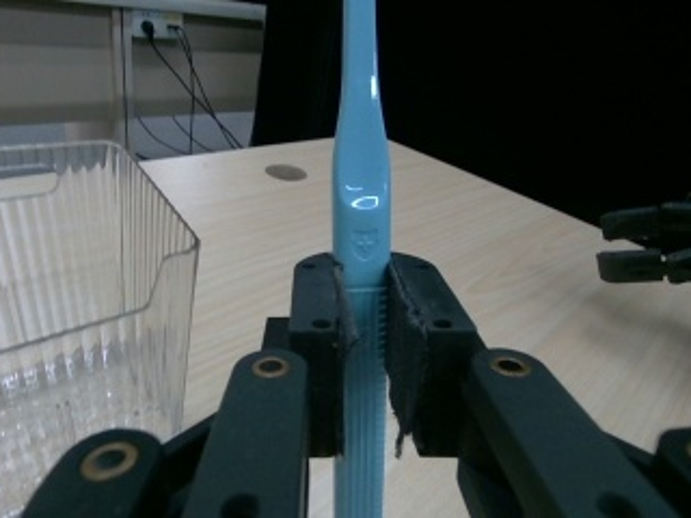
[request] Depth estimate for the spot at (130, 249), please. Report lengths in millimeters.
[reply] Approx. 221 mm.
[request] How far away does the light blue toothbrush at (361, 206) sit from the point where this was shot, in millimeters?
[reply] Approx. 95 mm.
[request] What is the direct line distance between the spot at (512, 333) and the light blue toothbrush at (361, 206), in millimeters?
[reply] Approx. 283 mm.
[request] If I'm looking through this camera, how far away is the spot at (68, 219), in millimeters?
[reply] Approx. 213 mm.
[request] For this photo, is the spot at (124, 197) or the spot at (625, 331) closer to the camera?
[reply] The spot at (124, 197).
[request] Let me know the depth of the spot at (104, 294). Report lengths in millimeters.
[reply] Approx. 239 mm.
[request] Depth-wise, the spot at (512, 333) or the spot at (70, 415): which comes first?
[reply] The spot at (70, 415).
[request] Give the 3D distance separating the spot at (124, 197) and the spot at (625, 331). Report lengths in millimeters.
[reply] Approx. 374 mm.
